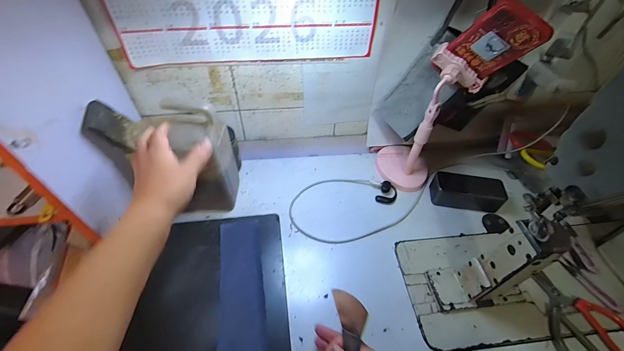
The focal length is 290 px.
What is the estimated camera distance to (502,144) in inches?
25.60

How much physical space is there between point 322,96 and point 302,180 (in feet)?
0.603

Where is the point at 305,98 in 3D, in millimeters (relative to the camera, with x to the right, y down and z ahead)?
(-13, -158, 581)

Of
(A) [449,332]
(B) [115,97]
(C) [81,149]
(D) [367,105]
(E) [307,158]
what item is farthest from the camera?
(E) [307,158]

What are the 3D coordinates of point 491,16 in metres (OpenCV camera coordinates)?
(0.226, -0.200, 0.357)

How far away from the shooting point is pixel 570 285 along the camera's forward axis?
0.483 m

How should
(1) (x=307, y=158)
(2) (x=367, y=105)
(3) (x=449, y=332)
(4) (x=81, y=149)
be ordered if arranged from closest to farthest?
(4) (x=81, y=149) → (3) (x=449, y=332) → (2) (x=367, y=105) → (1) (x=307, y=158)

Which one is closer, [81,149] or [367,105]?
[81,149]

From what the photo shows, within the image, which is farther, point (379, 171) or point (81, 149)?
point (379, 171)

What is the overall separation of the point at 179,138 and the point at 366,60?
1.176 feet

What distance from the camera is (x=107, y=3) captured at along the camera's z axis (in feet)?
1.373

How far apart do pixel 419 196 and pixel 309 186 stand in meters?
0.234

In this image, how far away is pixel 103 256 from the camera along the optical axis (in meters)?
0.228

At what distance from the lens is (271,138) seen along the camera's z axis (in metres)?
0.646

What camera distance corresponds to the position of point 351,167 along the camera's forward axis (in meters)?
0.659

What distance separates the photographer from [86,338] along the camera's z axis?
0.684 ft

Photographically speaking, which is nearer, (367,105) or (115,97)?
(115,97)

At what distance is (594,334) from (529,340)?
100mm

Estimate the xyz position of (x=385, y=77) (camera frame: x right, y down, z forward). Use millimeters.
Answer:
(146, -194, 566)

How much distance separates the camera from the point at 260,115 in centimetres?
60.2

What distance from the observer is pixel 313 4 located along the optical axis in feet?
1.487

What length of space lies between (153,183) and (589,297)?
2.190 ft

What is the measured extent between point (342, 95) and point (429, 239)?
331mm
